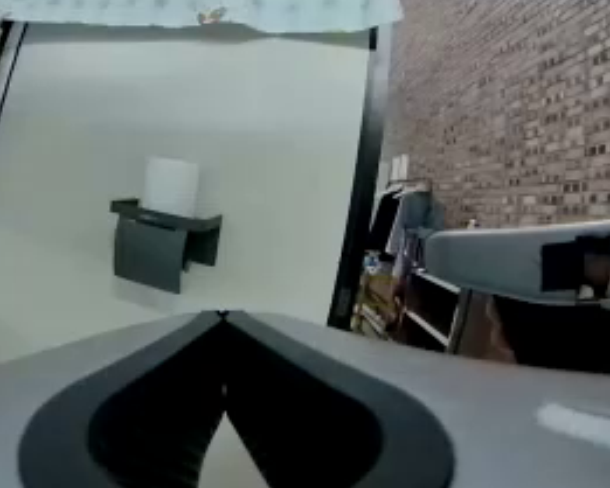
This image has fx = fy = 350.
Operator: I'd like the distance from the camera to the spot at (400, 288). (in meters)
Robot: Depth: 3.119 m.
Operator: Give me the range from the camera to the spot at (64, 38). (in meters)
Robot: I'd estimate 0.612 m.
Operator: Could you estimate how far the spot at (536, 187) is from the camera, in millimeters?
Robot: That's 2138 mm.
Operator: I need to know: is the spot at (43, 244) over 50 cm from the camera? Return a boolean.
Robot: true
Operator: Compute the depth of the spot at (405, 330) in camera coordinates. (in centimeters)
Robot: It's roughly 285.9 cm from the lens.
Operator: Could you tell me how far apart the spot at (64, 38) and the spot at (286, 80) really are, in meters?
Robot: Around 0.569 m, point to point.
